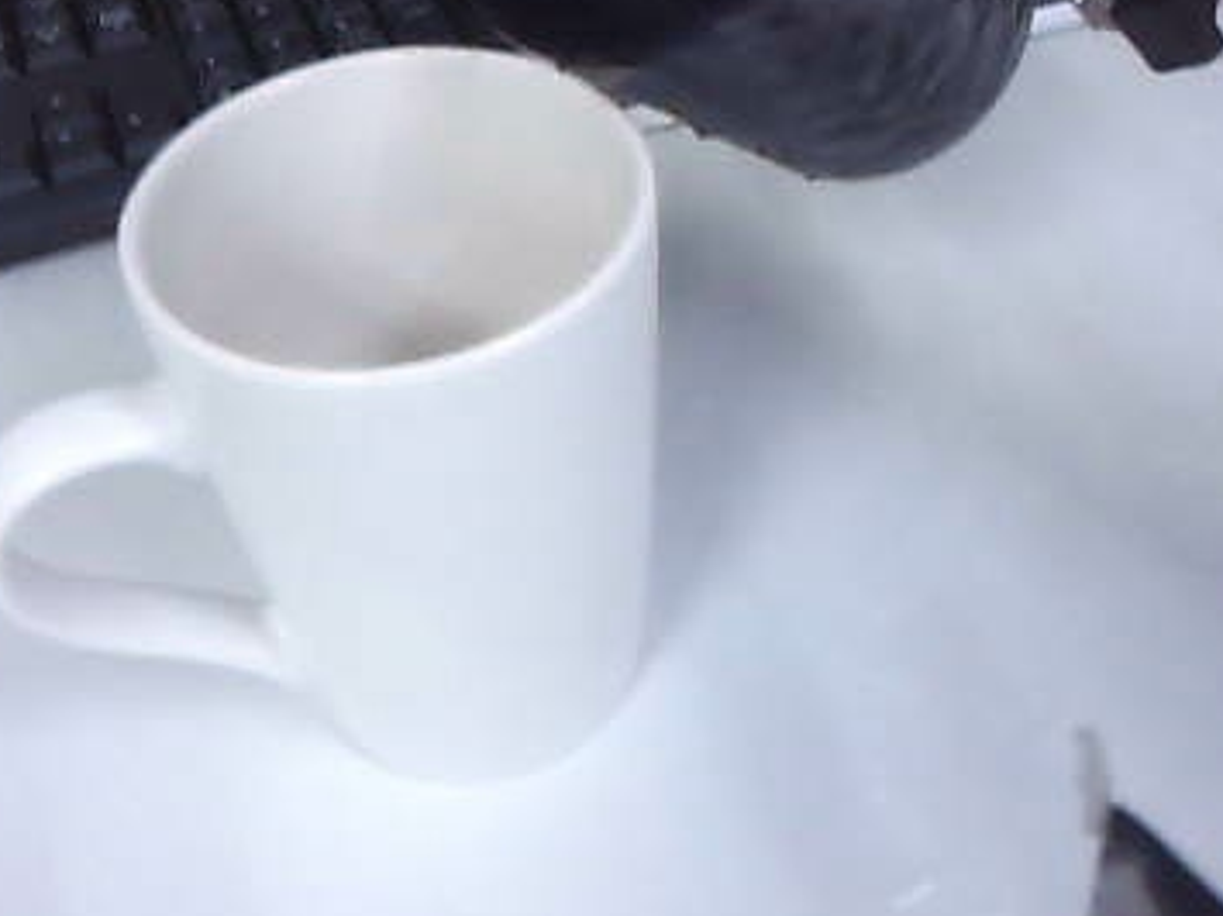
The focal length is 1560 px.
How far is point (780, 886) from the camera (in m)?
0.29
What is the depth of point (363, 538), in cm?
23.6
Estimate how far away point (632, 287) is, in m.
0.24
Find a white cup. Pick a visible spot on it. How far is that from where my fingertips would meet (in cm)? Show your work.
Where the fingertips would meet: at (486, 882), depth ≈ 9.5 cm
White cup: at (391, 253), depth ≈ 28.4 cm
Ahead = object depth − fingertip depth = 28.4 − 9.5 = 18.9 cm
Right of the fingertips ≈ -3.6 cm
Down from the fingertips ≈ -3.8 cm
Total distance = √(ahead² + right² + down²) = √(18.9² + (-3.6)² + (-3.8)²) = 19.6 cm
